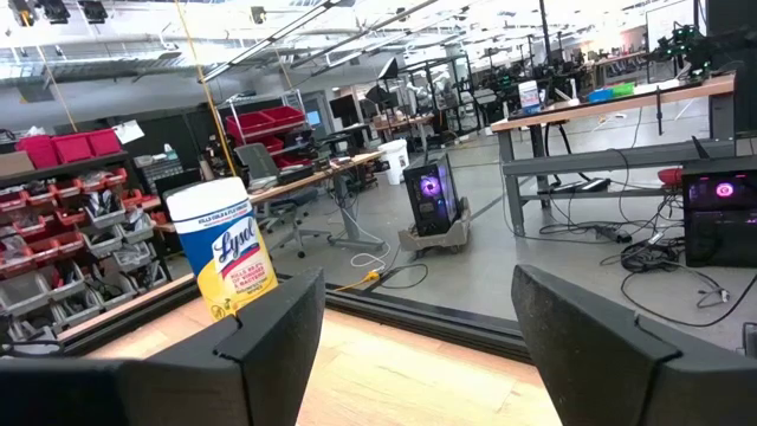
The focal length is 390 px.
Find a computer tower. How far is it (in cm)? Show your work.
Pixel: (429, 182)
Edges: (425, 164), (442, 233)
Size in pixels = sqrt((442 - 425)**2 + (233 - 164)**2) = 71 px
Real size ~ 47.8 cm
Depth = focal length * real size / size in pixels = 390 * 47.8 / 71 = 262.6 cm
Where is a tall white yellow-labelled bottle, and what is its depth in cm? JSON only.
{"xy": [211, 212], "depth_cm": 50.3}
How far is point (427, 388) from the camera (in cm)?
35.0
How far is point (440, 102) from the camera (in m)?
4.832
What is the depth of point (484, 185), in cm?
398.8
